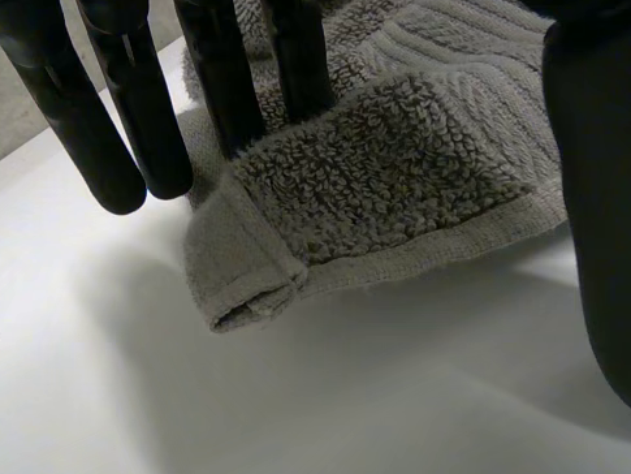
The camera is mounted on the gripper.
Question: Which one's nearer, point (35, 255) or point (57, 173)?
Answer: point (35, 255)

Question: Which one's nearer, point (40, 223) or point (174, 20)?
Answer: point (40, 223)

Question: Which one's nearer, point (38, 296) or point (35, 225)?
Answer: point (38, 296)

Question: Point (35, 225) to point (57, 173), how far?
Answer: 73 mm

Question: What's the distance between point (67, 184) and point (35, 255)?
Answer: 78 mm

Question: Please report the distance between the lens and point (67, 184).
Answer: 297 mm

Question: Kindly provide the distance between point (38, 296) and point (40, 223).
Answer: 79 mm

